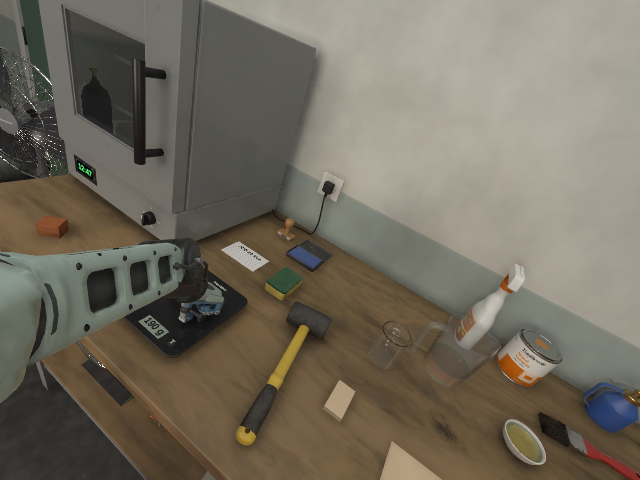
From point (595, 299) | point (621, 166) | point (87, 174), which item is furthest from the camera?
point (87, 174)

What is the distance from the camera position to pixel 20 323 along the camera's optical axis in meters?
0.166

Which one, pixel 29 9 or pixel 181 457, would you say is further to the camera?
pixel 29 9

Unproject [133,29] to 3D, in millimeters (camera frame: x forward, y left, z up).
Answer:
(571, 370, 418)

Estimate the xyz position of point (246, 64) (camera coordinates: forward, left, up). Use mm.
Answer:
(673, 172, 411)

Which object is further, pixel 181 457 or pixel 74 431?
pixel 74 431

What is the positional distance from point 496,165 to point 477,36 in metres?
0.318

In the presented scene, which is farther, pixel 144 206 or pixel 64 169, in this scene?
pixel 64 169

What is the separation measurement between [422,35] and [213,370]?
0.944 metres

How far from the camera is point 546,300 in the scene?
0.819 m

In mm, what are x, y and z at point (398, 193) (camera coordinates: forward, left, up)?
(921, -252, 149)

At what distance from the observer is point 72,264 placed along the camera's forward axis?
218mm

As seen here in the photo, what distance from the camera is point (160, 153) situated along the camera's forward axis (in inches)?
25.29

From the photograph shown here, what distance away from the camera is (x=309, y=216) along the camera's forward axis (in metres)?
1.117

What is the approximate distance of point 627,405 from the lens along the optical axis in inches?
28.30

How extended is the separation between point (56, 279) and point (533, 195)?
3.074 ft

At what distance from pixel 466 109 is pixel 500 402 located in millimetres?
755

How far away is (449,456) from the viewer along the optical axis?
56.6 cm

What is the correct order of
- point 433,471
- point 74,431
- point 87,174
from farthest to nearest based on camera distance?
point 74,431
point 87,174
point 433,471

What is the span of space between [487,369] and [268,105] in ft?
3.142

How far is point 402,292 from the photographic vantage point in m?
0.978

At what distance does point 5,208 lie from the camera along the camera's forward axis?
738 mm

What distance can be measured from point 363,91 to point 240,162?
42.8cm
